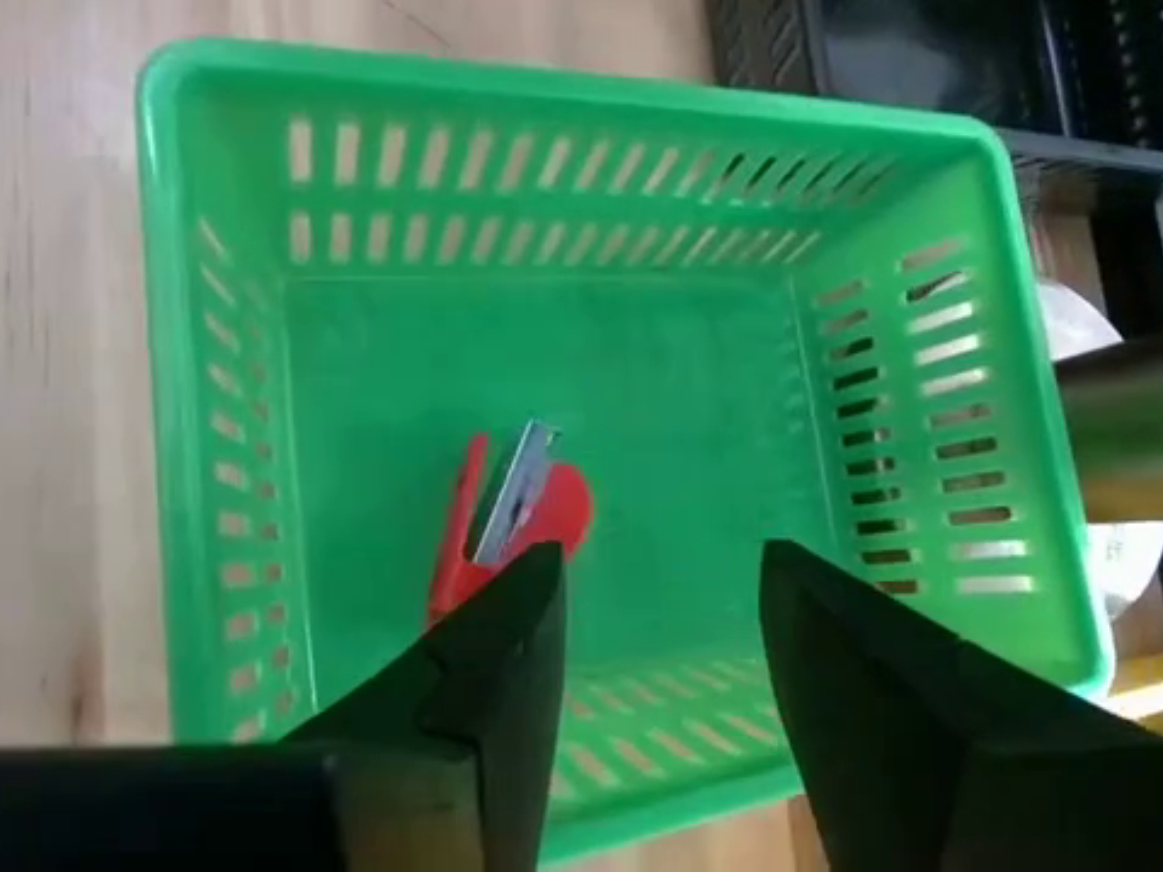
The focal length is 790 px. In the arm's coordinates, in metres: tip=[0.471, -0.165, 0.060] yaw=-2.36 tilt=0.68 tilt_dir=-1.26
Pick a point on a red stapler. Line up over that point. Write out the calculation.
Red stapler: at (500, 524)
Where the gripper would land: (554, 589)
Error right in the image: about -0.016 m
Error up in the image: about 0.011 m
Image right, in the arm's axes = (cos(yaw), sin(yaw)) = (cos(-2.36), sin(-2.36)) = (-0.710, -0.704)
Image up, in the arm's axes = (-sin(yaw), cos(yaw)) = (0.704, -0.710)
Move = error right * image right + error up * image up = -0.016 * (-0.710, -0.704) + 0.011 * (0.704, -0.710) = (0.019, 0.003) m
Target = tip + move = (0.471, -0.165) + (0.019, 0.003) = (0.490, -0.162) m
Distance to move = sqrt(0.019^2 + 0.003^2) = 0.019 m
Lined up to begin with (within 0.02 m)? 0.019 < 0.02, so yes
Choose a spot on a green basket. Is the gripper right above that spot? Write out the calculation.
Green basket: at (197, 437)
Where the gripper would land: (554, 589)
Error right in the image: about -0.062 m
Error up in the image: about 0.015 m
Image right, in the arm's axes = (cos(yaw), sin(yaw)) = (cos(-2.36), sin(-2.36)) = (-0.710, -0.704)
Image up, in the arm's axes = (-sin(yaw), cos(yaw)) = (0.704, -0.710)
Move = error right * image right + error up * image up = -0.062 * (-0.710, -0.704) + 0.015 * (0.704, -0.710) = (0.055, 0.033) m
Target = tip + move = (0.471, -0.165) + (0.055, 0.033) = (0.526, -0.132) m
Distance to move = sqrt(0.055^2 + 0.033^2) = 0.064 m
Lined up (within 0.02 m)? 0.064 >= 0.02, so no
